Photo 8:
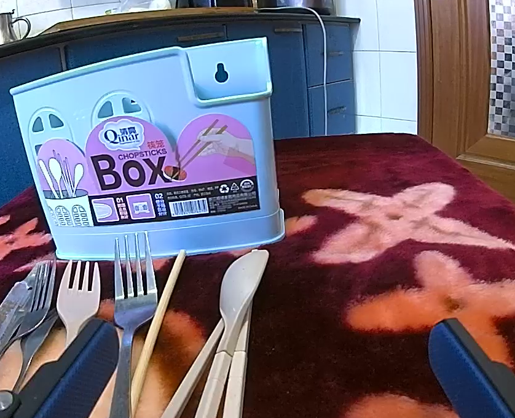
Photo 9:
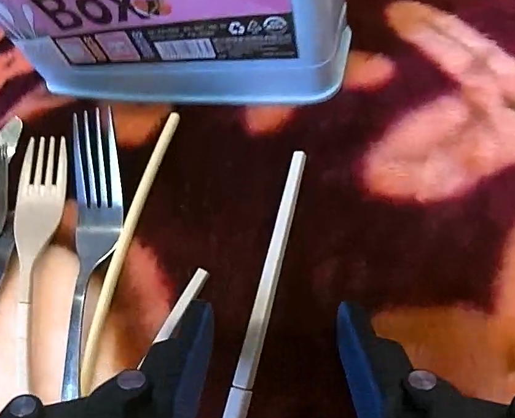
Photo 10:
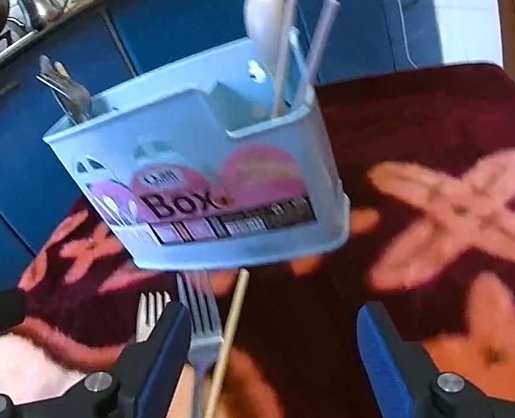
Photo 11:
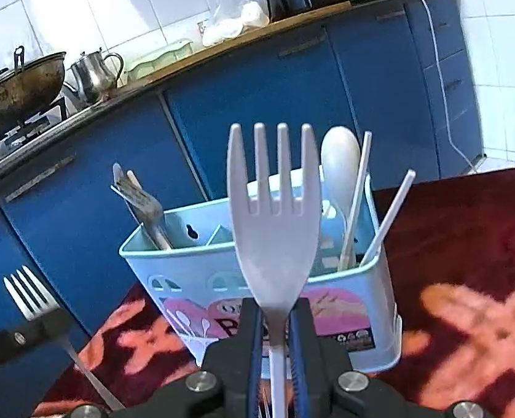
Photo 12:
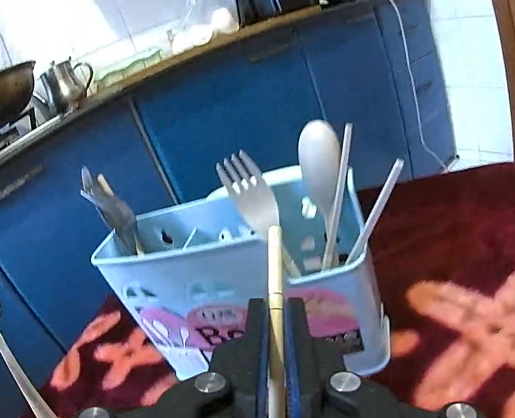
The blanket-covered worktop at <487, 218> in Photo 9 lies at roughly 5 inches from the camera.
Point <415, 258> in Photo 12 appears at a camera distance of 13 inches.
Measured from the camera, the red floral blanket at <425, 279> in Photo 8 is 7 inches away.
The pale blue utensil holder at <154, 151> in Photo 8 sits 9 inches from the camera.
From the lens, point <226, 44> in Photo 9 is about 6 inches away.
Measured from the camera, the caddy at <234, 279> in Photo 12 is 9 inches away.
